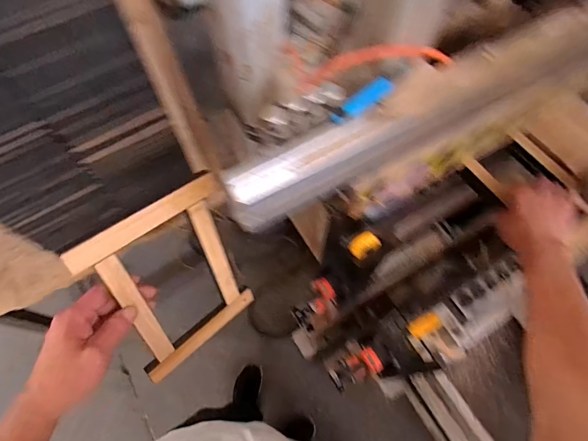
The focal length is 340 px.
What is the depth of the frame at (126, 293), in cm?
43.9
